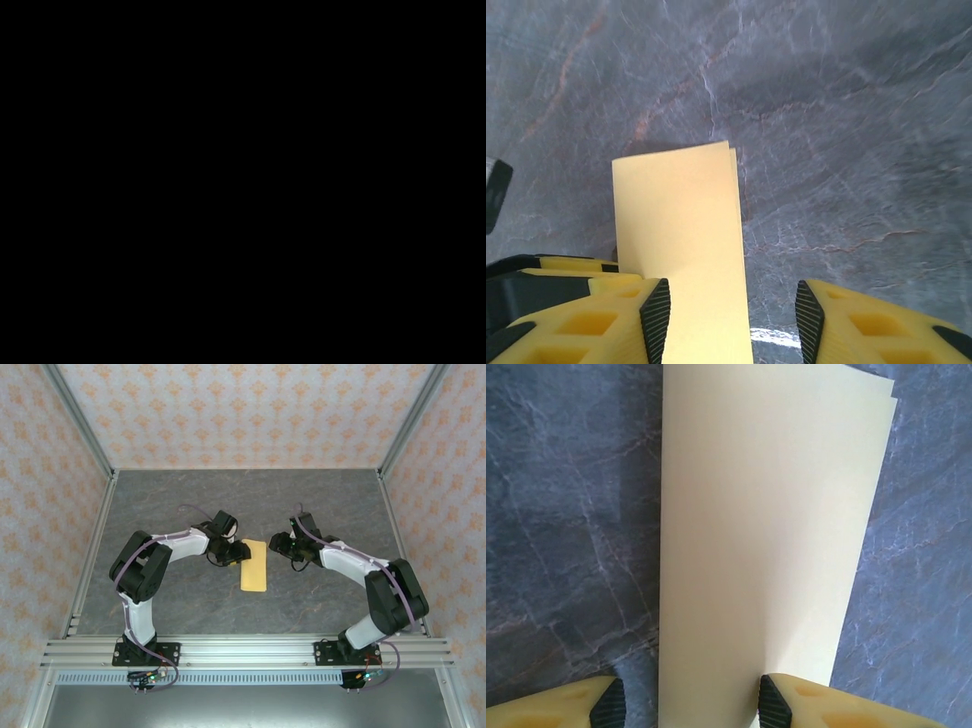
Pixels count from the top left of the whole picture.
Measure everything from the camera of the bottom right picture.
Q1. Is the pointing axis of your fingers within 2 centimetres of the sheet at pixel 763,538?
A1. No.

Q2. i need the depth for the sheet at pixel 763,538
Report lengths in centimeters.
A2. Approx. 10 centimetres.

